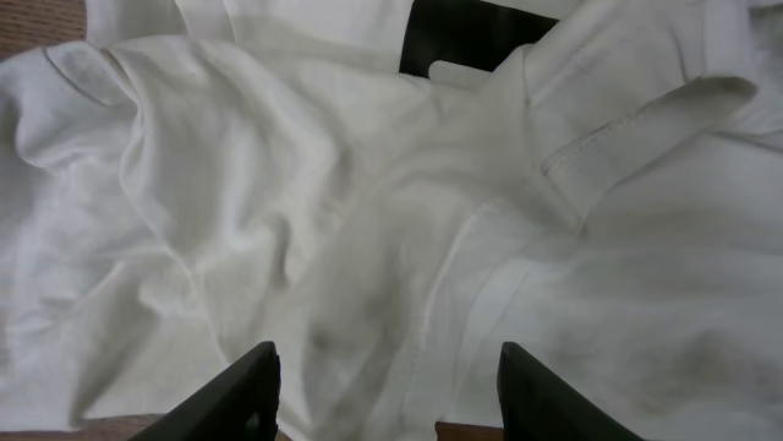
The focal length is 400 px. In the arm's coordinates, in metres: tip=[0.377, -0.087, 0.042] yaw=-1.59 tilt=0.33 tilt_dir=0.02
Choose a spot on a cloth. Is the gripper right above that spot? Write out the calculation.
Cloth: at (355, 157)
Spot straight below the gripper: (391, 300)
Gap right in the picture ≈ -0.013 m
Gap up in the picture ≈ 0.051 m
Picture right, in the arm's axes = (cos(yaw), sin(yaw)) = (cos(-1.59), sin(-1.59)) = (-0.019, -1.000)
Picture up, in the arm's axes = (-sin(yaw), cos(yaw)) = (1.000, -0.019)
Move = gap right * picture right + gap up * picture up = -0.013 * (-0.019, -1.000) + 0.051 * (1.000, -0.019) = (0.051, 0.012) m
Goal = tip + move = (0.377, -0.087) + (0.051, 0.012) = (0.428, -0.075) m
Distance to move = sqrt(0.051^2 + 0.012^2) = 0.052 m
Lined up (within 0.02 m)? 0.052 >= 0.02, so no
